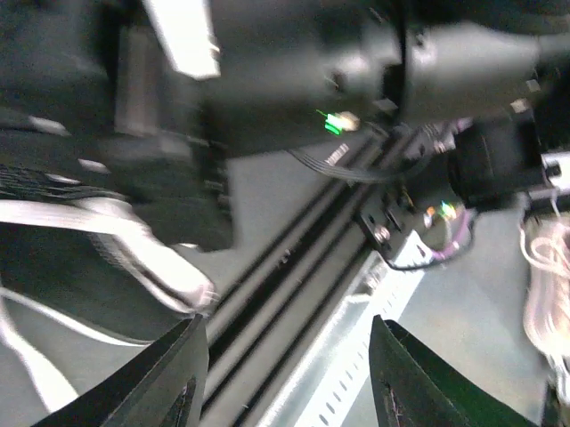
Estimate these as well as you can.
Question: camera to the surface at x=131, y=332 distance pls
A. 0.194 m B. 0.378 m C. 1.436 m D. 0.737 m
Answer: A.

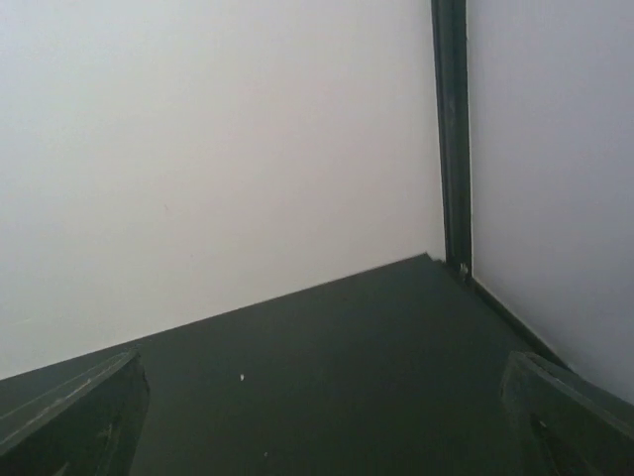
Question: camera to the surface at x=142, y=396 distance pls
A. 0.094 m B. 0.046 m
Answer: A.

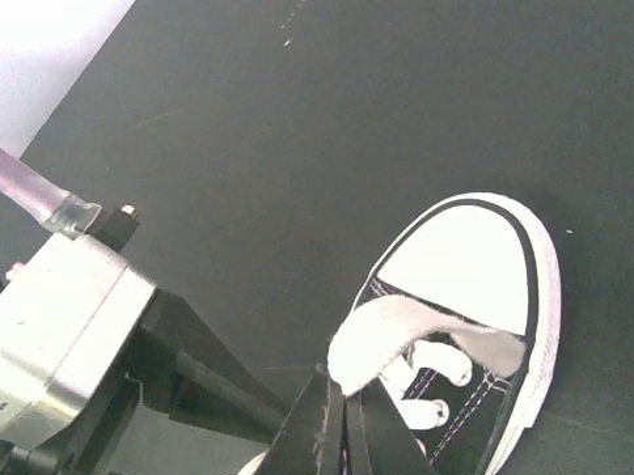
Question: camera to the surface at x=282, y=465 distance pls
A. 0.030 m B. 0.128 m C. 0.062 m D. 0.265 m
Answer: C.

